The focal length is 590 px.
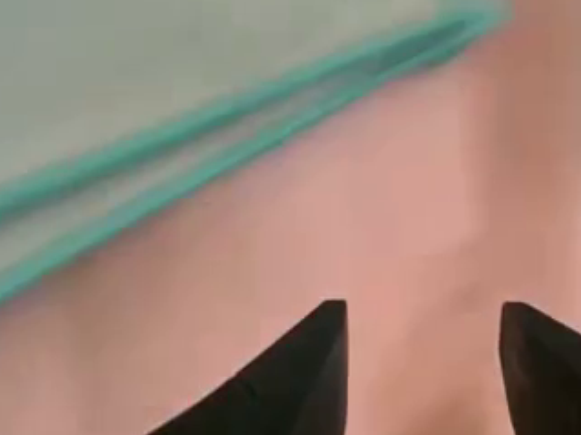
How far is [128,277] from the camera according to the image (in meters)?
0.178

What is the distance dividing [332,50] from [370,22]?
1.7 cm

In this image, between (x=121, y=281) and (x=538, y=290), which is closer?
(x=121, y=281)

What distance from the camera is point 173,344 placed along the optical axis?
183mm

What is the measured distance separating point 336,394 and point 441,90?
14.5 centimetres

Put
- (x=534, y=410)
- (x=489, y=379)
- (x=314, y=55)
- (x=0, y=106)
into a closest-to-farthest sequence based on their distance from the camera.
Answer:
(x=534, y=410)
(x=0, y=106)
(x=314, y=55)
(x=489, y=379)

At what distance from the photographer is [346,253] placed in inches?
7.74

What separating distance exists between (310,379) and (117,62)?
129mm

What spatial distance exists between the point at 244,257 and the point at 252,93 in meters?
0.050

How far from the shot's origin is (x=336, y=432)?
3.43 inches

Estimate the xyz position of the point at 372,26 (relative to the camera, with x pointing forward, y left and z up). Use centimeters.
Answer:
(19.4, -2.7, 6.3)

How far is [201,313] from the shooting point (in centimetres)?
18.5

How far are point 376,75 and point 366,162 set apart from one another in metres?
0.029

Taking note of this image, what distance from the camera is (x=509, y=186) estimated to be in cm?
21.3

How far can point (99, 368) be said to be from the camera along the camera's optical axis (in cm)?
17.7

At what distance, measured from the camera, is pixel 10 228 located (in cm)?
16.9

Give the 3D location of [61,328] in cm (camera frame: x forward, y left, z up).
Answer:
(17.4, 6.3, -3.1)

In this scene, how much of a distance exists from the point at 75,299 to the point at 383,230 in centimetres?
9.7

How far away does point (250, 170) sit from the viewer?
0.609 ft

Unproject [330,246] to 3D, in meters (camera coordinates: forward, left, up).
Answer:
(0.195, -0.014, -0.010)

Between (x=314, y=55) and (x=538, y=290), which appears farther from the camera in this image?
(x=538, y=290)

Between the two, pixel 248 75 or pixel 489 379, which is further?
pixel 489 379

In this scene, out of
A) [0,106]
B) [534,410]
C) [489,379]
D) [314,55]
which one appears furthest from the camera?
[489,379]
